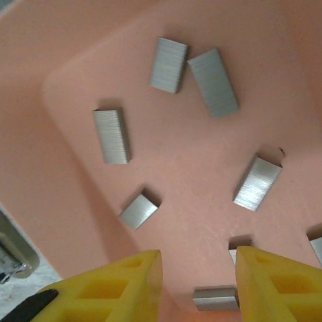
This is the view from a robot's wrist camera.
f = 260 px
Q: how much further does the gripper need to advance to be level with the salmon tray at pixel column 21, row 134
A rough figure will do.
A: The salmon tray at pixel column 21, row 134 is 35 mm ahead.
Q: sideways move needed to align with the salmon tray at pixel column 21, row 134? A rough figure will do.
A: Estimate: 75 mm left.
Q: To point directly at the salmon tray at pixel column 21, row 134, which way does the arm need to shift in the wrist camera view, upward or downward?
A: I'd say up.
